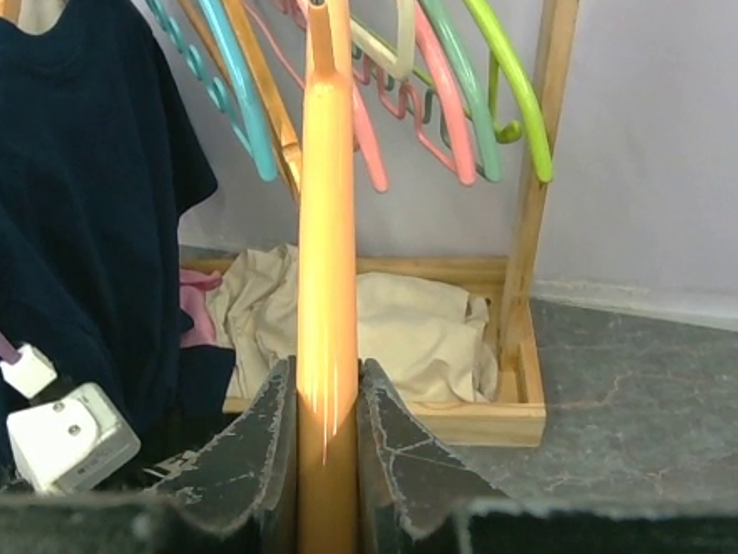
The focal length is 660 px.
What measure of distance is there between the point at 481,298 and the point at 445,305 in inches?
2.29

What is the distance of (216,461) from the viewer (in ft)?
0.292

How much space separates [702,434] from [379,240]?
41.8cm

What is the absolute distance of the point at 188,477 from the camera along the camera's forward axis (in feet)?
0.272

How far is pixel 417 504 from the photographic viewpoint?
2.97 inches

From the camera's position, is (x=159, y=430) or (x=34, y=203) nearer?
(x=34, y=203)

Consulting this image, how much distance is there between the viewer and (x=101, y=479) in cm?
31.2

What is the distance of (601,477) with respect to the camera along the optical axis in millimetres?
635

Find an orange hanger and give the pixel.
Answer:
(325, 236)

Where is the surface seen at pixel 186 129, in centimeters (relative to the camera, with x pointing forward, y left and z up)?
(76.4, 21.4, 17.2)

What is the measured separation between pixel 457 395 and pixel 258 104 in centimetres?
39.1

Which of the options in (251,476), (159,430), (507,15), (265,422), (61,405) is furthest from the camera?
(507,15)

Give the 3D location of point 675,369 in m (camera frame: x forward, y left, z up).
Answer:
(0.728, -0.336, -0.102)

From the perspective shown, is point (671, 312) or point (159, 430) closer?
point (159, 430)

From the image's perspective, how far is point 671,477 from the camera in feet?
2.069

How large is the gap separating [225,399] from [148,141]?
26.6 centimetres

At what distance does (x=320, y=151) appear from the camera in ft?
0.464

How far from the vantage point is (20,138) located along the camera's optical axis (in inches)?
15.14

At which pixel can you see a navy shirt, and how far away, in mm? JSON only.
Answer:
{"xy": [71, 186], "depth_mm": 440}
